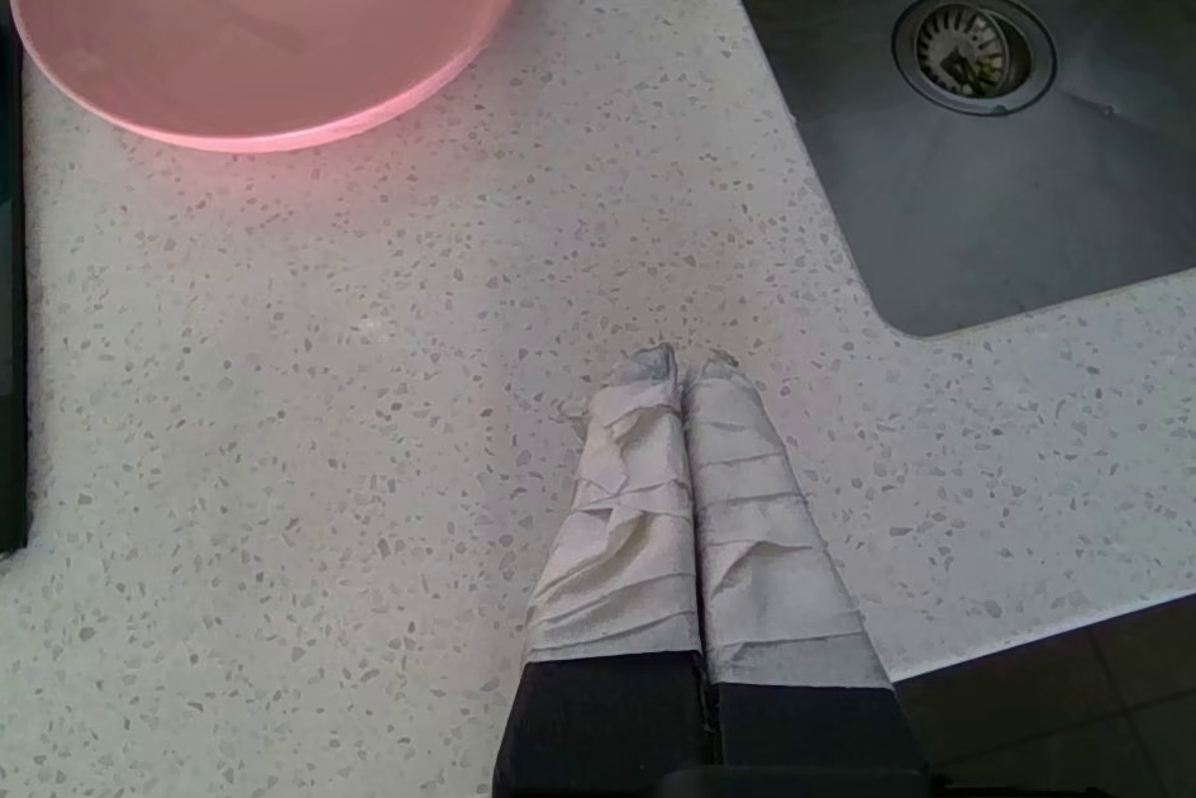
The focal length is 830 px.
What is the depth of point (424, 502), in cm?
25.7
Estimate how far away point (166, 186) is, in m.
0.30
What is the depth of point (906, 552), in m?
0.25
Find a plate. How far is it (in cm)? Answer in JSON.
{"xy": [267, 38], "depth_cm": 34.7}
